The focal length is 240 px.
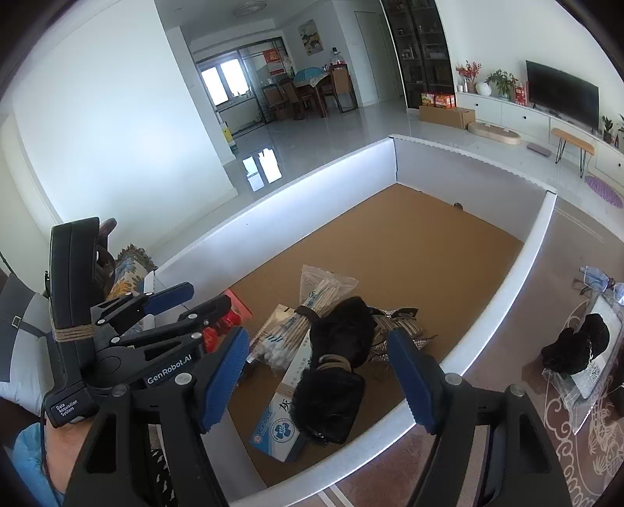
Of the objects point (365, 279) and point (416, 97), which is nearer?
point (365, 279)

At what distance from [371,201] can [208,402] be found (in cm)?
41.3

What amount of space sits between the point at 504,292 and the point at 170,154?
195.4 cm

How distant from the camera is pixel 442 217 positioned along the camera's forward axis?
13.50 inches

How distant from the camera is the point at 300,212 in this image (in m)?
0.36

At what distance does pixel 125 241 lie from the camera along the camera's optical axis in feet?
4.86

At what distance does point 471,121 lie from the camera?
190.3 centimetres

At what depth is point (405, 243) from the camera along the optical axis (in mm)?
327

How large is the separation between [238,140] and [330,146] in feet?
8.37

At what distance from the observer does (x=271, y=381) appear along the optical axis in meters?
0.23

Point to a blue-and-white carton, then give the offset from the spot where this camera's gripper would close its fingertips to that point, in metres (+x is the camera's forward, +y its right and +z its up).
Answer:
(279, 425), offset (0.051, -0.034, -0.104)

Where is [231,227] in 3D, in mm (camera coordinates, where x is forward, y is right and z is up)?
(308, -114, 55)

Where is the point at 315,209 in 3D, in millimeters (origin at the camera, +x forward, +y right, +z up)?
(371, 0, 93)

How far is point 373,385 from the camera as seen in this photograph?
20.7 centimetres

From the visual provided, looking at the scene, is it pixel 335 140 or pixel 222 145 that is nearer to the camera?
pixel 335 140

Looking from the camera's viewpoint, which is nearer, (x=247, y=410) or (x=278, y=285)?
(x=247, y=410)

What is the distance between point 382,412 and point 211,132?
3.47 meters

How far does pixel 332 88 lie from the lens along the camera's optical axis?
3251 mm
